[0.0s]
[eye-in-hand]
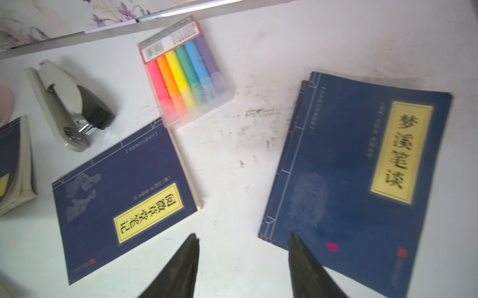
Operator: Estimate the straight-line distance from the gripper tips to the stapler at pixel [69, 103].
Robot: About 29.6 centimetres.
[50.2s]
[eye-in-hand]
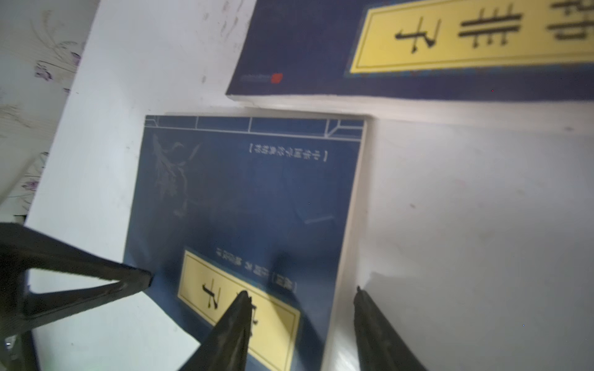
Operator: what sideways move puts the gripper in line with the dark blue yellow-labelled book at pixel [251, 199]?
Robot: Left by 2.7 centimetres.
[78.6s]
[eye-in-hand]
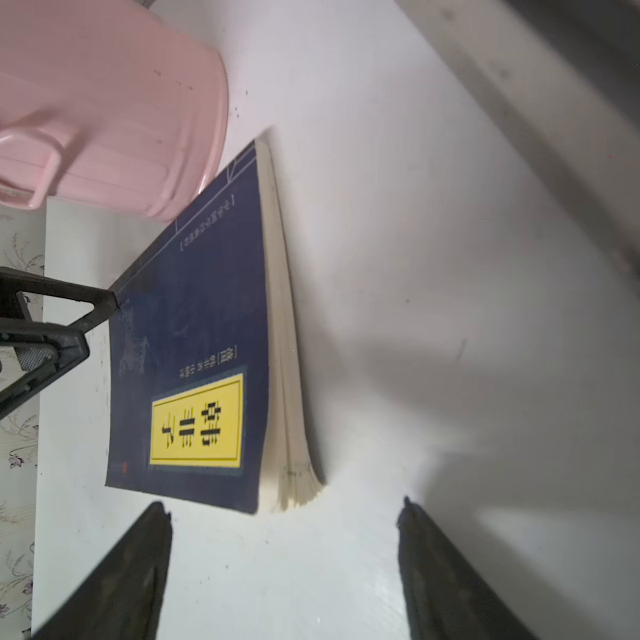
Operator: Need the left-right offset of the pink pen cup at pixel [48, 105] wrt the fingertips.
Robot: Left by 8.7 centimetres.
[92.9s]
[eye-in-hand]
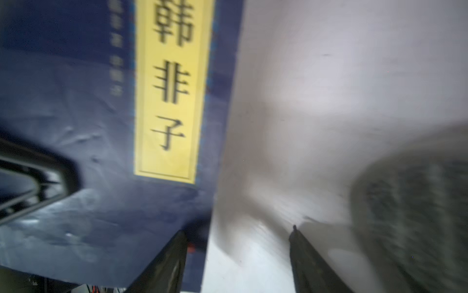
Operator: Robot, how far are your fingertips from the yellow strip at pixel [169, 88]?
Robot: About 8.2 centimetres.
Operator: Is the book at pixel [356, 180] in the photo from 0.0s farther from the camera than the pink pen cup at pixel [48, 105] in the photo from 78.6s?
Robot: Yes.
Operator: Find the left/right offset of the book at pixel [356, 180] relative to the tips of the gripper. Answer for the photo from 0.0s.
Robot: Right by 12.1 centimetres.
